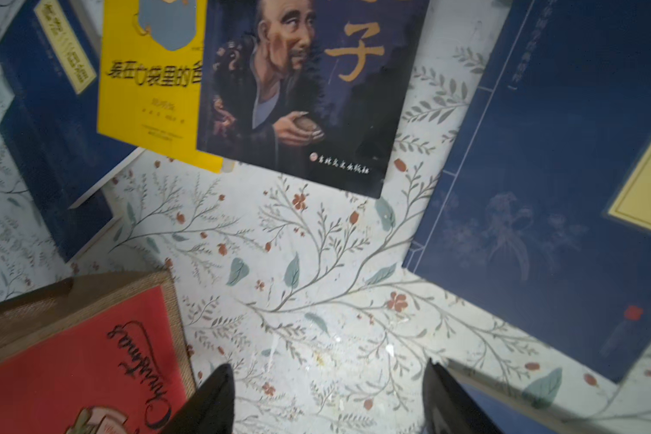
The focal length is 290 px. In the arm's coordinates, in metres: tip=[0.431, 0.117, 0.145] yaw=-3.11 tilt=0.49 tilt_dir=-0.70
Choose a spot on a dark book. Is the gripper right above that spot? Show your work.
Dark book: pixel (598, 187)
Where the gripper would land: (401, 265)
Offset right in the picture ≈ 0.107 m
Offset up in the picture ≈ 0.057 m
Picture right, in the arm's axes = (cos(yaw), sin(yaw)) = (cos(-3.11), sin(-3.11)) = (-1.000, -0.032)
Picture up, in the arm's axes = (-sin(yaw), cos(yaw)) = (0.032, -1.000)
Move = offset right × picture right + offset up × picture up = 0.107 × (-1.000, -0.032) + 0.057 × (0.032, -1.000) = (-0.105, -0.060) m
New position = tip + move = (0.431, 0.117) + (-0.105, -0.060) = (0.326, 0.057) m
Length of the move = √((-0.105)² + (-0.060)²) = 0.121 m
Lined up (within 0.02 m)? 0.121 ≥ 0.02, so no
